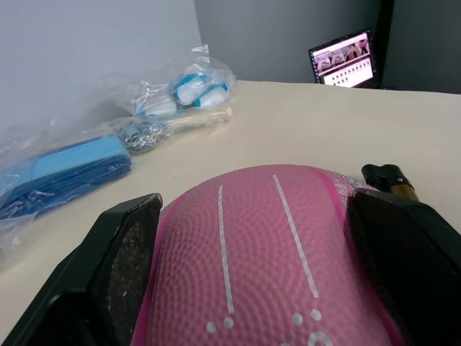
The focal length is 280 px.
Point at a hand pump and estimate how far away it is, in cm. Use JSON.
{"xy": [392, 181], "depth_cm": 30.2}
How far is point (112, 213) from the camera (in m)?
0.07
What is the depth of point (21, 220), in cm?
34.6
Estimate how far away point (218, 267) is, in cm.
7.5
